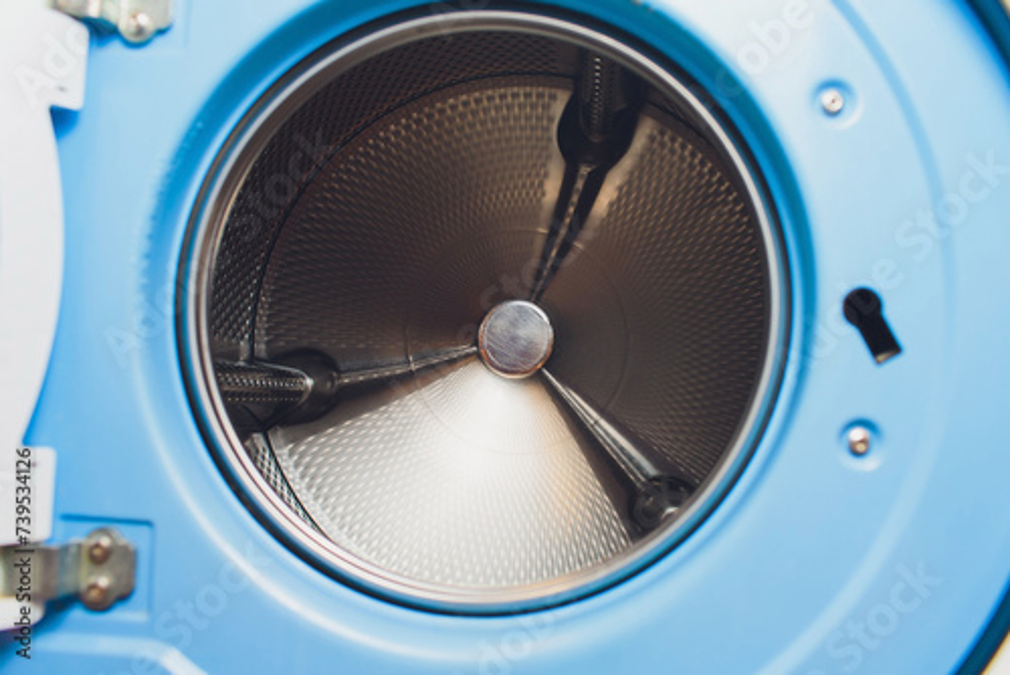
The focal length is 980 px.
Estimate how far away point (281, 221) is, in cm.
76.3
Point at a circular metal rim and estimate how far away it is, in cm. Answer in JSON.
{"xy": [241, 459], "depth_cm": 61.6}
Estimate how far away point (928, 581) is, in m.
0.556
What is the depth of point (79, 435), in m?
0.600
